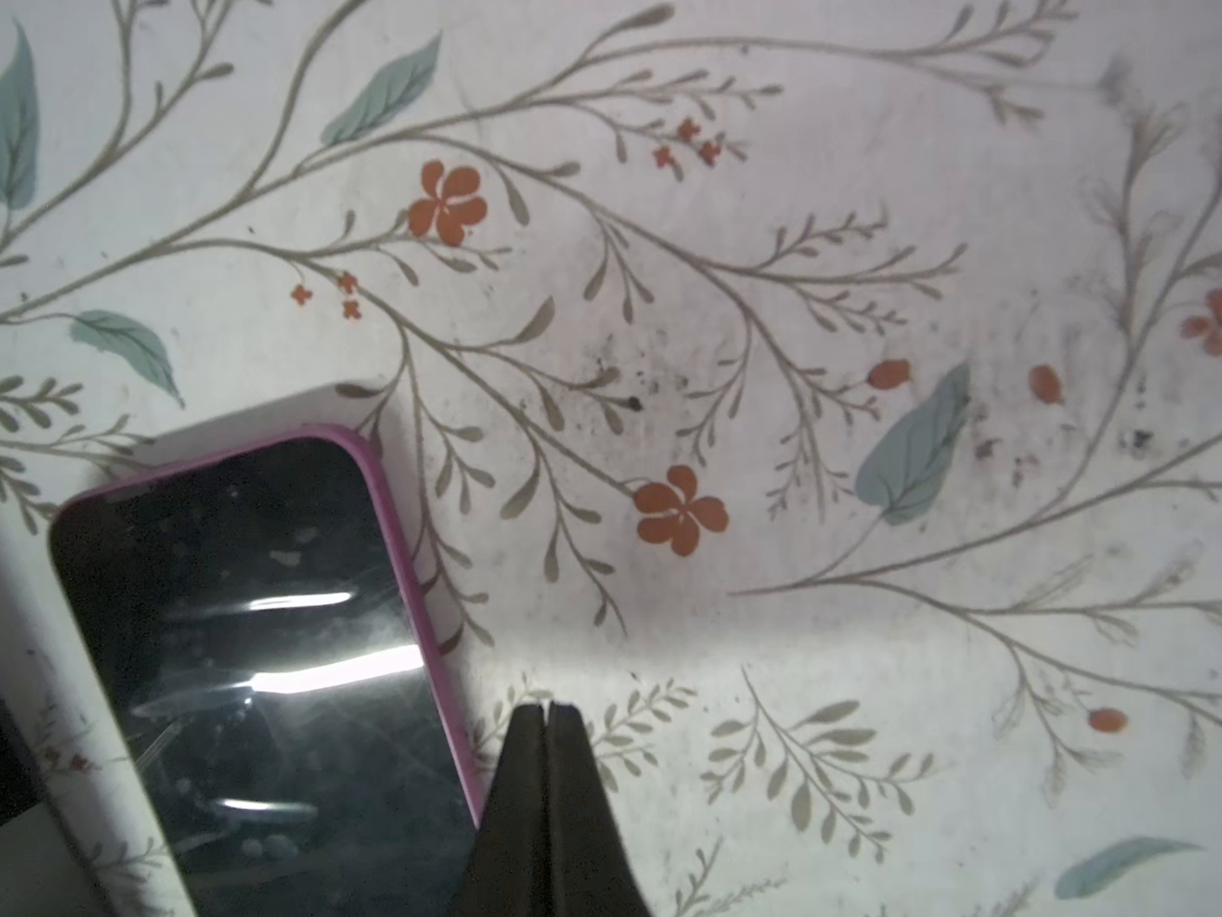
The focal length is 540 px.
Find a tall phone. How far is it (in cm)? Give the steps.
Pixel: (233, 568)
Edge pixels: (131, 752), (437, 652)
Size in the image = √((437 − 131)² + (752 − 652)²) = 322 px
Physical size ≈ 7.1 cm
Distance from the camera = focal length × physical size / size in the image = 540 × 7.1 / 322 = 11.9 cm
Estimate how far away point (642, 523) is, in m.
0.115
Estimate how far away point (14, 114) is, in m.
0.109
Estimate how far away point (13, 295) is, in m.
0.114
